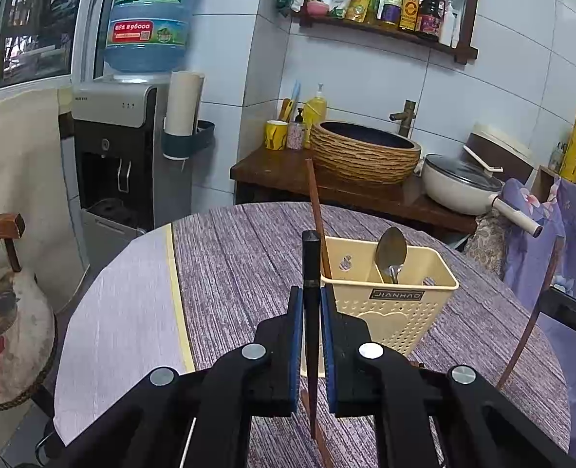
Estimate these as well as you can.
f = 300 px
What distance separates pixel (288,115) from the camera? Roughly is fine. Reply in plain English.

The estimated depth of pixel (288,115) from the camera is 45 inches.

Tell me how far it is between pixel (498,27) and pixel (288,115). Roughly is fine. Reply in plain English.

Measured in 3D, the distance from pixel (498,27) to pixel (288,115) is 40 inches.

depth of pixel (506,120)
Roughly is fine. Reply in plain English.

From the lens, pixel (506,120) is about 39 inches away.

I'd like to know the distance between pixel (506,120) and pixel (445,311). Roughly is fine. Reply in plain English.

In the real scene, pixel (506,120) and pixel (445,311) are separated by 42 inches, point to point.

